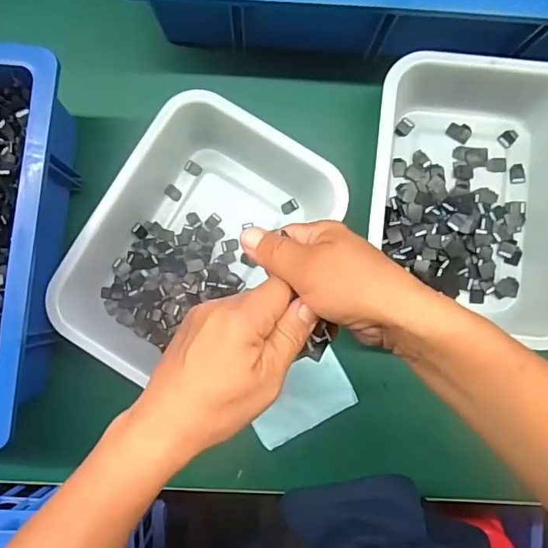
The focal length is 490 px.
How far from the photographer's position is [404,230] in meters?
0.483

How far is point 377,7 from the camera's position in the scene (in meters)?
0.404

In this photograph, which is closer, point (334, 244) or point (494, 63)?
point (334, 244)

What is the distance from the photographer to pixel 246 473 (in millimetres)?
477

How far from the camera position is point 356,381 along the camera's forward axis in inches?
19.25

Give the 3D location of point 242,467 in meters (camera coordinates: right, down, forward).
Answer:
(-0.031, 0.188, 0.477)

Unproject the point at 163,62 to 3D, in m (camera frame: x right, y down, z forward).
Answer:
(-0.114, -0.217, 0.498)

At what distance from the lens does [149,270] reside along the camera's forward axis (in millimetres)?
479

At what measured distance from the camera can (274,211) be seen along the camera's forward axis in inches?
19.39

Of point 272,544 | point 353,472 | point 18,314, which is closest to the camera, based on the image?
point 18,314

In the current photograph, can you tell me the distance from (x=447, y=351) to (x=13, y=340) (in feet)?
1.009

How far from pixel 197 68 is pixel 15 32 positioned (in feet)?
0.607

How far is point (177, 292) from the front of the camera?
478 millimetres

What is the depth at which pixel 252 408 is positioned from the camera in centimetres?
27.5

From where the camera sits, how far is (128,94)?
50.2 centimetres

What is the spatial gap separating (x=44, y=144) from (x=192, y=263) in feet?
0.545

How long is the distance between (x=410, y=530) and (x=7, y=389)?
0.328 metres

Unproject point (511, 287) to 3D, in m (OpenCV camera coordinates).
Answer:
(0.230, 0.013, 0.491)

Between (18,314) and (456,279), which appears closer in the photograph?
(18,314)

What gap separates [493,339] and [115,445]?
21.5 cm

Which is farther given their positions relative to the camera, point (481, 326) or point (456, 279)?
point (456, 279)

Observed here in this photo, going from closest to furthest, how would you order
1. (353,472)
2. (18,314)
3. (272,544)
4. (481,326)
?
1. (481,326)
2. (18,314)
3. (272,544)
4. (353,472)

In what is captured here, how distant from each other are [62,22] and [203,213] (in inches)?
9.47
